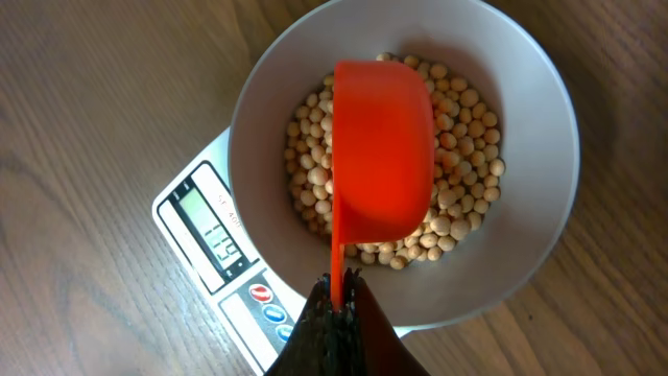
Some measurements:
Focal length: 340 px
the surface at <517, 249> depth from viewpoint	11.9 cm.
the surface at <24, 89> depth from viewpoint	25.8 cm.
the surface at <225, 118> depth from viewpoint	22.2 cm.
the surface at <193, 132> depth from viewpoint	22.8 cm.
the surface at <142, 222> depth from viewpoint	24.0 cm.
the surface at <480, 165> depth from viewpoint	14.5 cm.
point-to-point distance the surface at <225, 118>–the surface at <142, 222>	9.8 cm.
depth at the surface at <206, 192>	20.5 cm.
